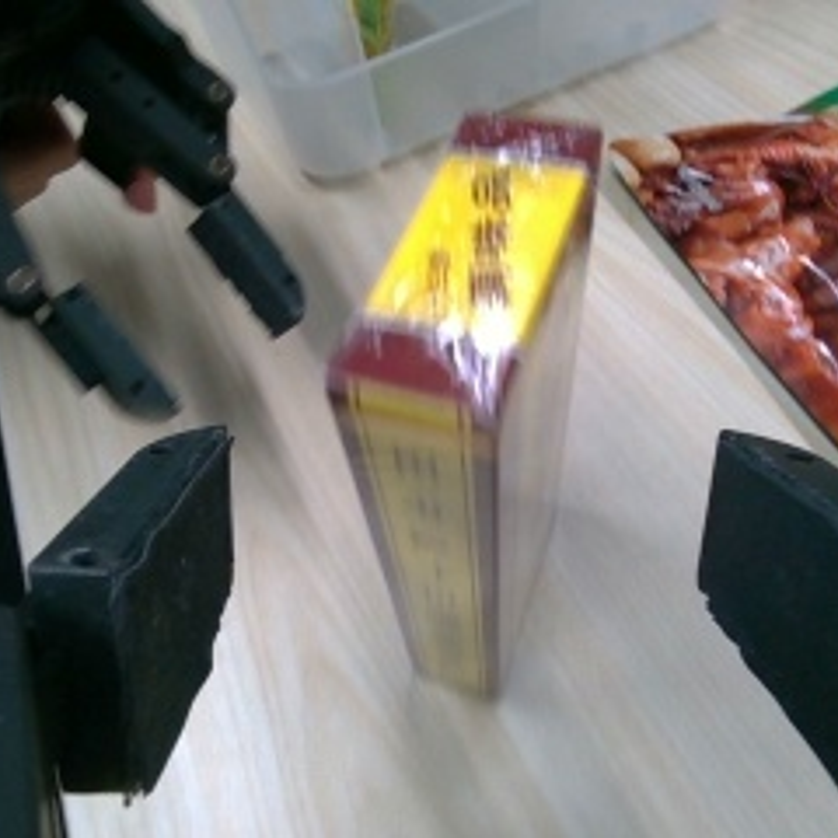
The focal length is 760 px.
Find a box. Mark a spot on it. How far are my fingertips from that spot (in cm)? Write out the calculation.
Where the fingertips would meet: at (453, 463), depth: about 11.2 cm
Box: at (452, 357), depth: about 10.8 cm
Forward = object depth - fingertip depth = 10.8 - 11.2 = -0.4 cm
Right of the fingertips: about -0.1 cm
Down from the fingertips: about -1.5 cm
Straight-line distance = sqrt(forward^2 + right^2 + down^2) = sqrt((-0.4)^2 + (-0.1)^2 + (-1.5)^2) = 1.6 cm
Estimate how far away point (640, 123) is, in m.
0.31
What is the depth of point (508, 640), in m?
0.18
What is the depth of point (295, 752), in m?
0.19
